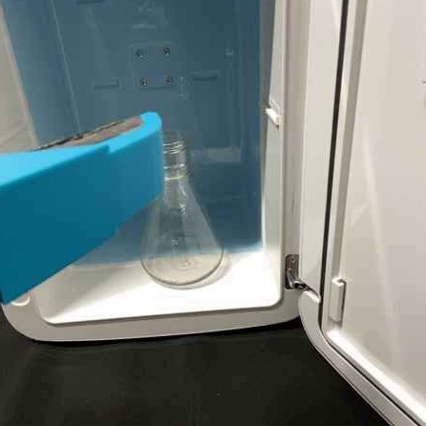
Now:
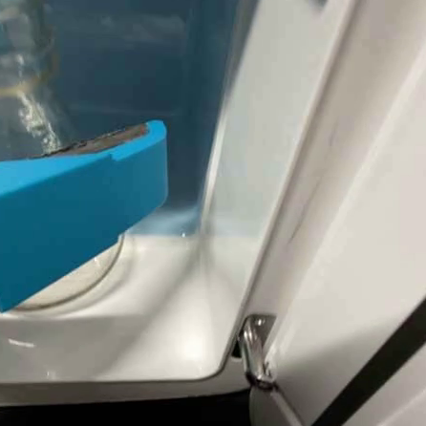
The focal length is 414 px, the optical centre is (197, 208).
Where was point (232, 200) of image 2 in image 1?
[271, 211]
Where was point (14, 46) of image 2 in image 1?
[179, 161]
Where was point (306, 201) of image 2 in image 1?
[291, 192]
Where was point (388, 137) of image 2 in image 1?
[303, 161]
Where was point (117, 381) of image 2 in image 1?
[228, 310]
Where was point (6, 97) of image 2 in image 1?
[176, 179]
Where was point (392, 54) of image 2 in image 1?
[298, 138]
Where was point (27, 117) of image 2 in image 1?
[183, 186]
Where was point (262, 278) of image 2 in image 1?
[285, 234]
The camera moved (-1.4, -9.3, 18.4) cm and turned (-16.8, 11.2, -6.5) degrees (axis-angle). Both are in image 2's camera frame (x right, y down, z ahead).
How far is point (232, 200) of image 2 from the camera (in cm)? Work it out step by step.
Match in image 1: (271, 211)
Lens distortion: small
Corrected for the turn = (271, 211) rotated by (16.8, -11.2, 6.5) degrees = (196, 91)
Shift in y = 91 - 200 = -109 px
Pixels from centre = 91 - 208 = -117 px
Depth = (focal length · move down - pixels from centre · move ahead) / shift = (414 · (-9.3) - (-117) · 18.4) / (-109) = (-3850.2 - (-2152.8)) / (-109) = -1697.4 / (-109) = 15.6 cm
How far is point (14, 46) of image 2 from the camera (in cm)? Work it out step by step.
Match in image 1: (179, 161)
Lens distortion: small
Corrected for the turn = (179, 161) rotated by (16.8, -11.2, 6.5) degrees = (104, 19)
Shift in x = 104 - 14 = 90 px
Pixels from centre = 104 - 197 = -93 px
Depth = (focal length · move right - pixels from centre · move ahead) / shift = (414 · (-1.4) - (-93) · 18.4) / 90 = (-579.6 - (-1711.2)) / 90 = 1131.6 / 90 = 12.6 cm
